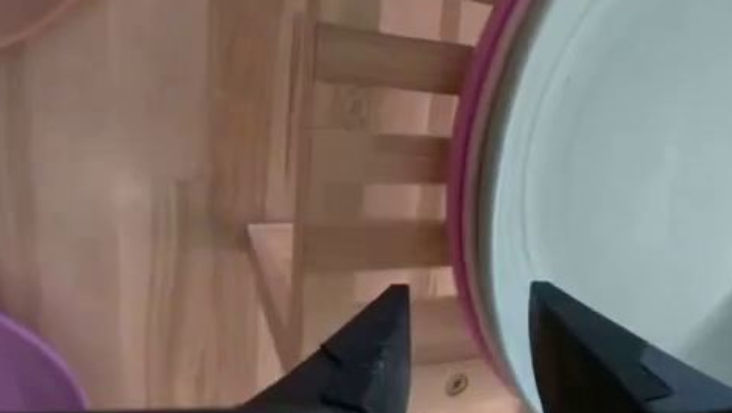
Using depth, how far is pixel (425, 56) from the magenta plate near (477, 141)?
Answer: Around 38 millimetres, point to point.
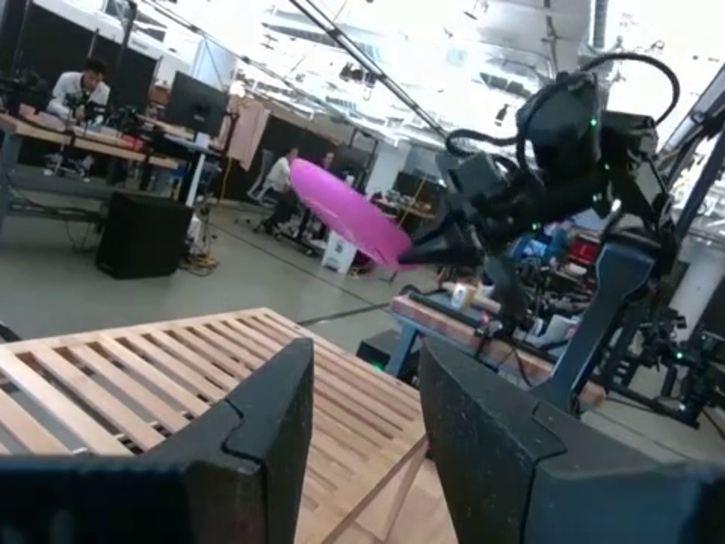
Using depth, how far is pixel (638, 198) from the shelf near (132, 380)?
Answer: Around 570 millimetres, point to point.
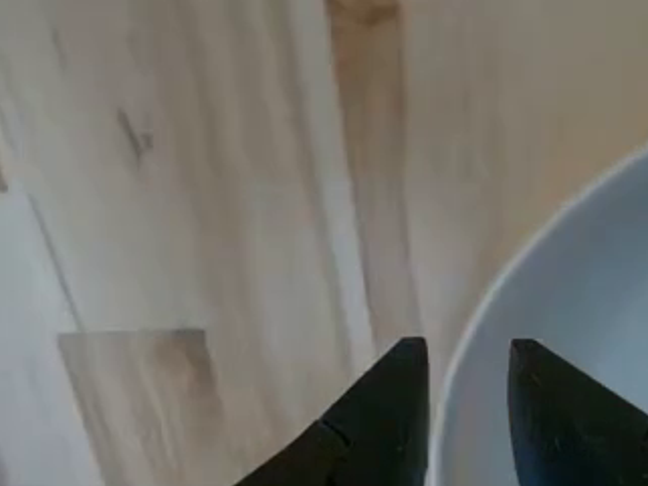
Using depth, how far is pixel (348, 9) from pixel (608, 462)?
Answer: Around 109 millimetres, point to point.
